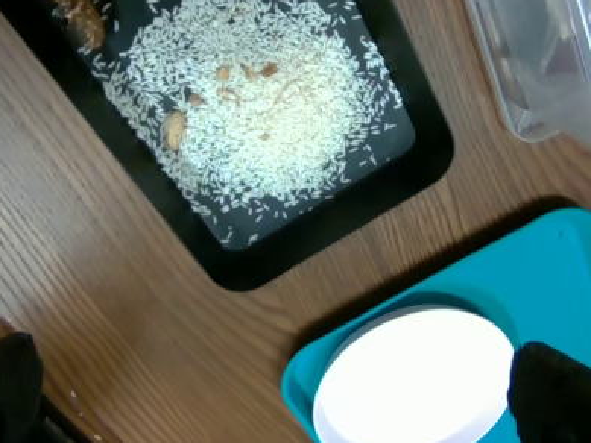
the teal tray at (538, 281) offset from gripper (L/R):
right: 0.228 m
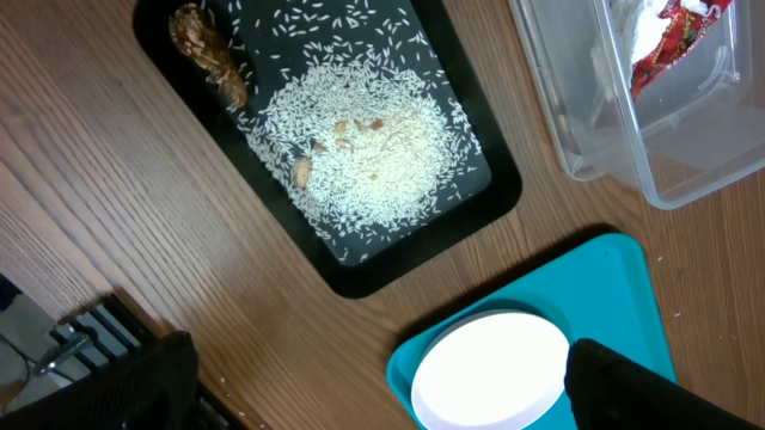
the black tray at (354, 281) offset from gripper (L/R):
left: 0.029 m
